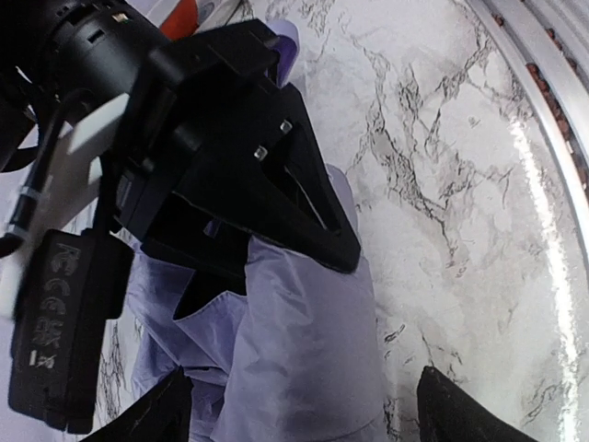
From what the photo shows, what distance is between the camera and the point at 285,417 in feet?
0.278

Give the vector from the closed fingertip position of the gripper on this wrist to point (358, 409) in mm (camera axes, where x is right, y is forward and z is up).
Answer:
(19, 0, -9)

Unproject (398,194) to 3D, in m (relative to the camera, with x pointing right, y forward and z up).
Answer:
(0.053, 0.160, 0.017)

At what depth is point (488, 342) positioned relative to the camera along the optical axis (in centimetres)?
11.7

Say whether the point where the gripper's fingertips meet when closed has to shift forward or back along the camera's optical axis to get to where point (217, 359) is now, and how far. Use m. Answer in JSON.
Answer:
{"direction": "forward", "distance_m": 0.046}

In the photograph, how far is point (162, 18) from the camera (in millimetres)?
292

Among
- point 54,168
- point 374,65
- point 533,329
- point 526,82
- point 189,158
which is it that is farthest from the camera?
point 374,65

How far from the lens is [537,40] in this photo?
13.2cm

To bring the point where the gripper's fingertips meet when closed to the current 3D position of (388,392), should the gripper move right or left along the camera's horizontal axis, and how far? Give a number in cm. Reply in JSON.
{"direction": "right", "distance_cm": 4.3}

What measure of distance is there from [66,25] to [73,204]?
7.5 centimetres

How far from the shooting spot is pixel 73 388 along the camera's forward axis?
4.9cm

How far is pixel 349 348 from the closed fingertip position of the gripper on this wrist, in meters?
0.021

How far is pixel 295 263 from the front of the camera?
0.353 feet

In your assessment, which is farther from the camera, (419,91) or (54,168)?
(419,91)

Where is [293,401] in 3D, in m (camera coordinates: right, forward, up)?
(-0.002, 0.087, -0.054)

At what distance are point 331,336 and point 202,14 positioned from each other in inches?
17.82

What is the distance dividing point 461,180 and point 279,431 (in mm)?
139

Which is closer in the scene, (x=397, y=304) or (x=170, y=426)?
(x=170, y=426)

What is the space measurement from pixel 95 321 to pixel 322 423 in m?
0.073

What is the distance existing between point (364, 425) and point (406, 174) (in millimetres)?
125

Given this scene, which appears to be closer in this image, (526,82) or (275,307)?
(275,307)

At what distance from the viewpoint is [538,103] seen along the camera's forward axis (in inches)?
4.99

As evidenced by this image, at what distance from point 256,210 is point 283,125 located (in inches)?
1.47

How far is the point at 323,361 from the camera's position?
0.095m

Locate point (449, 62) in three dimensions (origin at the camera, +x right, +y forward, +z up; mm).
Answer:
(93, 161, 103)

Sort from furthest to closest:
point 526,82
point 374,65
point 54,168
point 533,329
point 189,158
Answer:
point 374,65
point 526,82
point 533,329
point 189,158
point 54,168

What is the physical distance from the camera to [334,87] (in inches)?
8.01
